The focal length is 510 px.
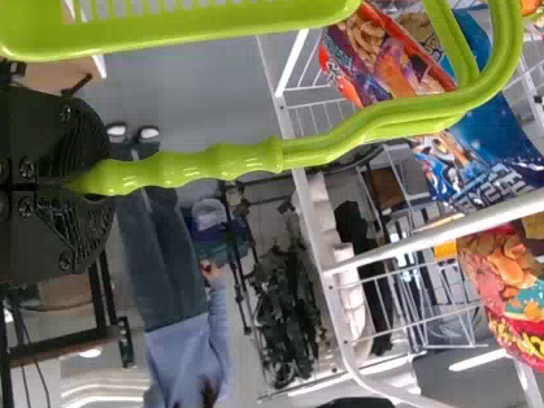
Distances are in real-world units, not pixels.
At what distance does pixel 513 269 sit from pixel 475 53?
0.802 feet

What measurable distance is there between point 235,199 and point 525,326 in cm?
274.0

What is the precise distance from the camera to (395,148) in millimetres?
3496

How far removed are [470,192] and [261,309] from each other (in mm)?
2371

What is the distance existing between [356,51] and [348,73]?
5.1 cm

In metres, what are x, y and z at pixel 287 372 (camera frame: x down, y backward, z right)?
(0.935, -2.867, 0.088)

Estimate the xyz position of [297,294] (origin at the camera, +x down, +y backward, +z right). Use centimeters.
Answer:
(51.7, -295.1, 15.0)

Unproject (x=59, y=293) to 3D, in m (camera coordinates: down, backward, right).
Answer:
(0.408, -2.380, -0.977)

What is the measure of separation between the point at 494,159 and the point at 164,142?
212.7 centimetres

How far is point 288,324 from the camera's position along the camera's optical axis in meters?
2.854

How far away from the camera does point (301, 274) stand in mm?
3011

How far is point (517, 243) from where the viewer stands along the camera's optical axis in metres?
0.552

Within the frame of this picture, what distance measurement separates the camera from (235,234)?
323.8 cm

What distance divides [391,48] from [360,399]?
0.336m

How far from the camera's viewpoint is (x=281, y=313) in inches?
112.71

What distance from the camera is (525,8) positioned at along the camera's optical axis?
429 millimetres

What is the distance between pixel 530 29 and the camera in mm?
460

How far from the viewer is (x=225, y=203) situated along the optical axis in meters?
3.220
